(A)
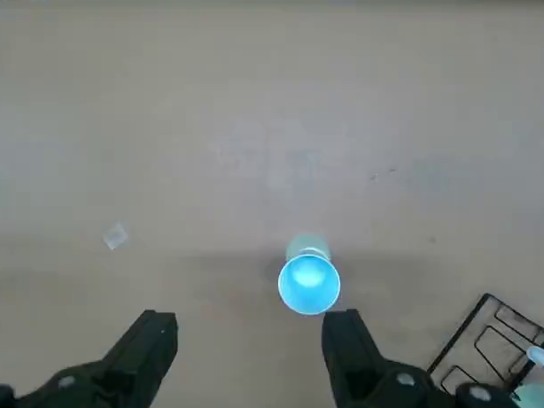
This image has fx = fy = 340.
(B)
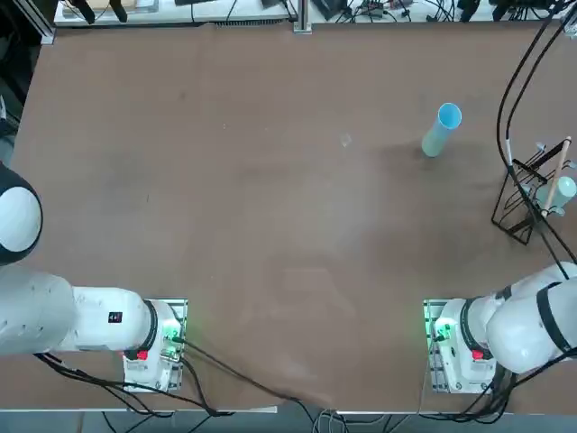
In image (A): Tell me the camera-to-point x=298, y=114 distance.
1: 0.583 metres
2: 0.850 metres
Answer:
1
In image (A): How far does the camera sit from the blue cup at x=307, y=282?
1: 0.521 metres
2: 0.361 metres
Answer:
1
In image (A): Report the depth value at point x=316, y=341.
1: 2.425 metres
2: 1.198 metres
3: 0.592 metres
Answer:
3
